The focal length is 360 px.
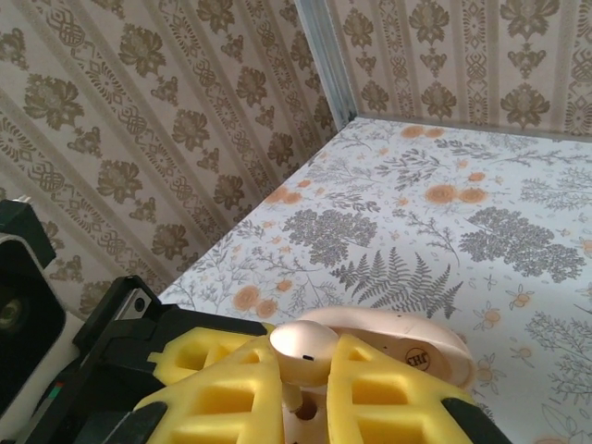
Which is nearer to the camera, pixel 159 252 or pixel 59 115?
pixel 59 115

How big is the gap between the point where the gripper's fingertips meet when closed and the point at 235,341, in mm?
38

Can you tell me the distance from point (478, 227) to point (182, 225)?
18.74 inches

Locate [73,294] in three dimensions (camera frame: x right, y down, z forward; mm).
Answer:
(-351, 114, 558)

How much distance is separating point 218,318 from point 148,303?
0.046m

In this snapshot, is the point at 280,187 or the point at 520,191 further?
the point at 280,187

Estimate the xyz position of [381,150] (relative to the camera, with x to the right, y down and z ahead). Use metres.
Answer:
(0.146, -0.126, 0.636)

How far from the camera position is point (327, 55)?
72.8 cm

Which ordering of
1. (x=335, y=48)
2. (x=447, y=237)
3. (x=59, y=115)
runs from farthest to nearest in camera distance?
(x=335, y=48), (x=59, y=115), (x=447, y=237)

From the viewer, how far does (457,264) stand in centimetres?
41.4

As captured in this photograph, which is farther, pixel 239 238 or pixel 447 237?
pixel 239 238

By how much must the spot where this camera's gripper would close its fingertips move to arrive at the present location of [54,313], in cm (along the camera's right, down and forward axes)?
(-7.2, -0.9, 1.0)

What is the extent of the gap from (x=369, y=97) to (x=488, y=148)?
0.988 ft

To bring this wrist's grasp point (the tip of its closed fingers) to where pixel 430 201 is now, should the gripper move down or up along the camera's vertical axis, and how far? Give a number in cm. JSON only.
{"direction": "up", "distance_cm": 6.4}

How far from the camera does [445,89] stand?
0.622m

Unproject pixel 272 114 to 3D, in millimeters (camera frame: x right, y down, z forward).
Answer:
(-51, -210, 705)

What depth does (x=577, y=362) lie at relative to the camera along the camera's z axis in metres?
0.303

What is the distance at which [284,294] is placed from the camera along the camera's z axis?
47.6cm

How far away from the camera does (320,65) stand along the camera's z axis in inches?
29.01

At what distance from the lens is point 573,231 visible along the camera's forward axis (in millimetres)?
390

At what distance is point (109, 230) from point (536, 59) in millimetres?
674

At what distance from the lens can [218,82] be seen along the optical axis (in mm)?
615

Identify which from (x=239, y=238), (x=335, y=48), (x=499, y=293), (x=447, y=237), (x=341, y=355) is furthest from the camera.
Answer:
(x=335, y=48)

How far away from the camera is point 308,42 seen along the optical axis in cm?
70.9

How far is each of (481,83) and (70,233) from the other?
673mm

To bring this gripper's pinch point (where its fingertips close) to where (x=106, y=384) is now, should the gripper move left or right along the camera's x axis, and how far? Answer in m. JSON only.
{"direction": "left", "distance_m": 0.066}

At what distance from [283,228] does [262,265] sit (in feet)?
0.245
